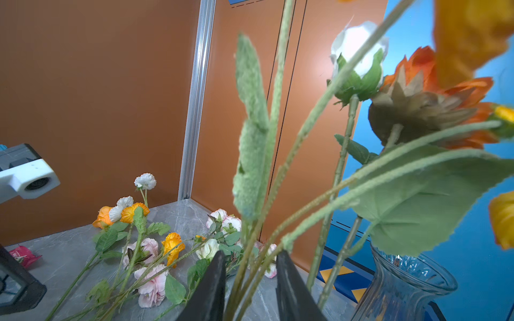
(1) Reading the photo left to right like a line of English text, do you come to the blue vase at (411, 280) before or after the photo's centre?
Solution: after
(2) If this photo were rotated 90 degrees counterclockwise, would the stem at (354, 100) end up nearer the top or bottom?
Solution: top
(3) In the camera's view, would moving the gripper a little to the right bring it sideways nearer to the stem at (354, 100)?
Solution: yes
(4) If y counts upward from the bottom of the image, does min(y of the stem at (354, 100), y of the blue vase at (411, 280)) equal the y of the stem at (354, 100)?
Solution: no
